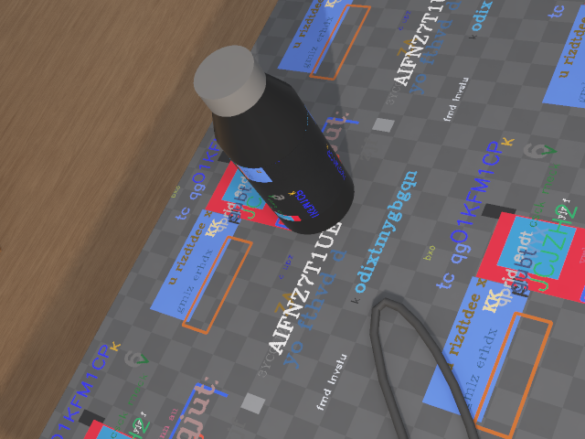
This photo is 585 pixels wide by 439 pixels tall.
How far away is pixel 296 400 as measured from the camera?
419mm

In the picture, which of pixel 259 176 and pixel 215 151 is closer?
pixel 259 176

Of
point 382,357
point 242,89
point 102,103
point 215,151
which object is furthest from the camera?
point 102,103

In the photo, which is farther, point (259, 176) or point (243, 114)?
point (259, 176)

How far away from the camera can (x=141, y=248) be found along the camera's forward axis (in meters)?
1.62

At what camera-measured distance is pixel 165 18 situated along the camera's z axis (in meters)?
1.93

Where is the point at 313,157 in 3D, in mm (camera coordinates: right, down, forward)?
(10, -30, 424)

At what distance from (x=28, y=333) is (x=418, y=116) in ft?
4.28

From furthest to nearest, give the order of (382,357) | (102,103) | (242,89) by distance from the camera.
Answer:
(102,103), (382,357), (242,89)

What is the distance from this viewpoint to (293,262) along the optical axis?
0.46 metres

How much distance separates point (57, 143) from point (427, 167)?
5.009ft

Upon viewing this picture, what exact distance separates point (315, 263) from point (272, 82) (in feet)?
0.34

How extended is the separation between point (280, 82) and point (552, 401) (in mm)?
185

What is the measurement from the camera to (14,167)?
188.2 cm

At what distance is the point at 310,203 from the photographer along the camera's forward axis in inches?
17.36

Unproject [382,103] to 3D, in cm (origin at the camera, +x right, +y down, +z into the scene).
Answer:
(5.0, -6.5, 49.0)

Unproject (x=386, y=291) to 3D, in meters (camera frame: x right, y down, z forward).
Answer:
(0.046, 0.035, 0.429)

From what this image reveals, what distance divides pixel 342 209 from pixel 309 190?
31mm

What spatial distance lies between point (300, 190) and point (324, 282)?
0.05 meters

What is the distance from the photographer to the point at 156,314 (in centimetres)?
47.9

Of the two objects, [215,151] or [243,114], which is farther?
[215,151]

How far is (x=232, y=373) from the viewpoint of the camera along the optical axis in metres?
0.44

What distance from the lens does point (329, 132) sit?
495 millimetres
